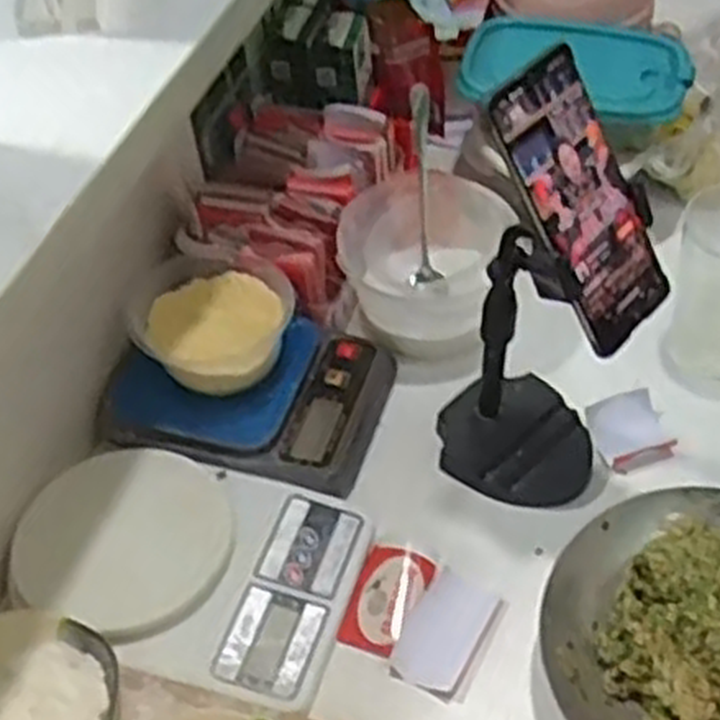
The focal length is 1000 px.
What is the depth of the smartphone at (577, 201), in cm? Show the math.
Edge pixels: (513, 77), (635, 328)
True span across the line of sight ~ 15.6 cm
Apparent span = sqrt((635 - 513)**2 + (328 - 77)**2) = 279 px
Depth = focal length * true span / apparent span = 1000 * 15.6 / 279 = 55.9 cm
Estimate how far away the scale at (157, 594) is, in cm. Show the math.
Edge pixels: (17, 522), (337, 617)
True span across the line of sight ~ 22.3 cm
Apparent span = sqrt((337 - 17)**2 + (617 - 522)**2) = 334 px
Depth = focal length * true span / apparent span = 1000 * 22.3 / 334 = 66.8 cm
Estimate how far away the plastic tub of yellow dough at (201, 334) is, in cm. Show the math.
Edge pixels: (127, 316), (293, 316)
True span across the line of sight ~ 12.4 cm
Apparent span = 293 - 127 = 166 px
Depth = focal length * true span / apparent span = 1000 * 12.4 / 166 = 74.7 cm
